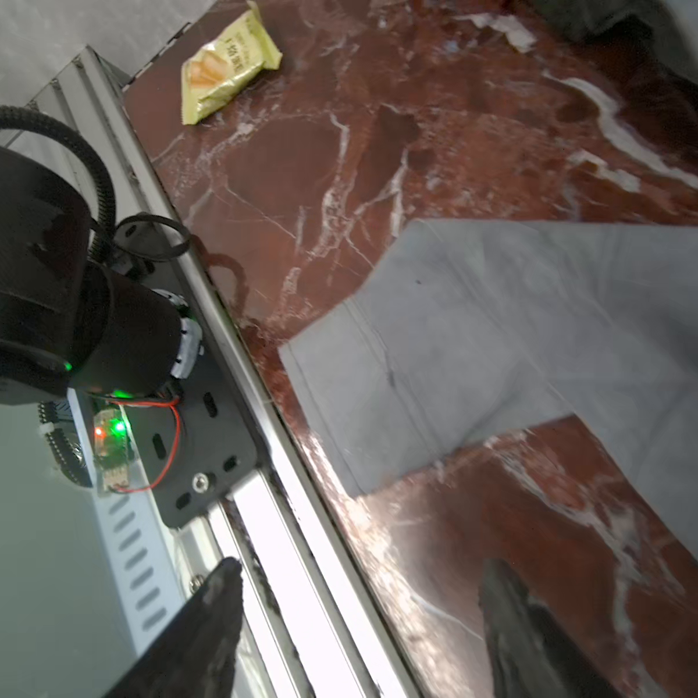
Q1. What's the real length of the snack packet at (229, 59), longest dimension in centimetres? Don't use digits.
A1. eight centimetres

